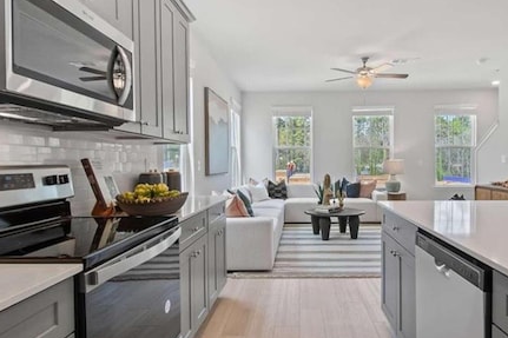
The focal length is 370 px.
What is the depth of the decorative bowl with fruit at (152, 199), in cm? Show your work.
Edges: (116, 199), (186, 199)
True span ≈ 40.0 cm
Apparent span = 186 - 116 = 70 px
Distance from the camera = focal length * true span / apparent span = 370 * 40.0 / 70 = 211.4 cm
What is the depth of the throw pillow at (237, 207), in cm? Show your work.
Edges: (225, 214), (249, 214)
True span ≈ 27.5 cm
Apparent span = 249 - 225 = 24 px
Distance from the camera = focal length * true span / apparent span = 370 * 27.5 / 24 = 424.0 cm
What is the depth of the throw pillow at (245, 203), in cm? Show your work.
Edges: (238, 189), (252, 216)
True span ≈ 39.1 cm
Apparent span = sqrt((252 - 238)^2 + (216 - 189)^2) = 30 px
Distance from the camera = focal length * true span / apparent span = 370 * 39.1 / 30 = 482.2 cm
